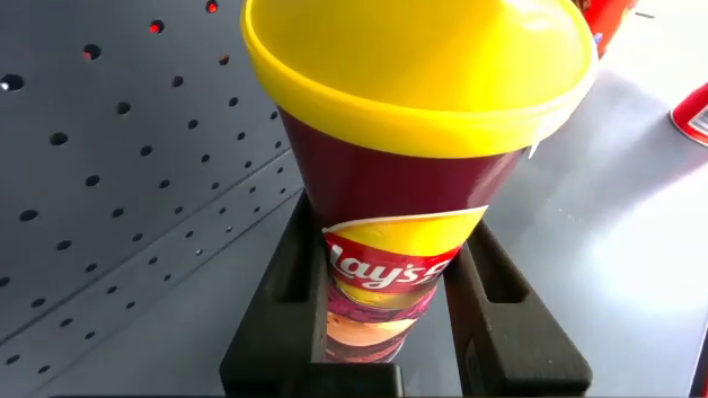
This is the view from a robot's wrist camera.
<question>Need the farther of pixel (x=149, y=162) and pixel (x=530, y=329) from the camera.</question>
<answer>pixel (x=149, y=162)</answer>
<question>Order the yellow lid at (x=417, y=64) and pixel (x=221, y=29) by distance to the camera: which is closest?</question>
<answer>the yellow lid at (x=417, y=64)</answer>
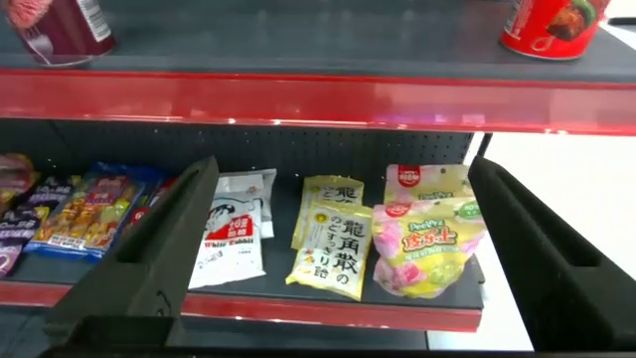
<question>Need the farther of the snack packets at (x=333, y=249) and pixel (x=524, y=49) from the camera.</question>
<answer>the snack packets at (x=333, y=249)</answer>
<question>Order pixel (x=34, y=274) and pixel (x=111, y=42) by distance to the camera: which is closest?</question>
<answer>pixel (x=111, y=42)</answer>
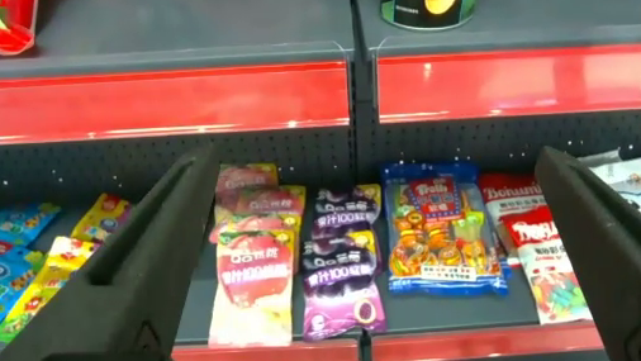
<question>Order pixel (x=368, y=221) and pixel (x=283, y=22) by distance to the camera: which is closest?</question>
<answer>pixel (x=283, y=22)</answer>
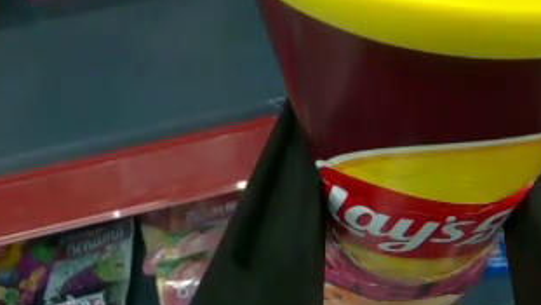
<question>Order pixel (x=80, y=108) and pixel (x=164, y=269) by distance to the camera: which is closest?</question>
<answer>pixel (x=80, y=108)</answer>
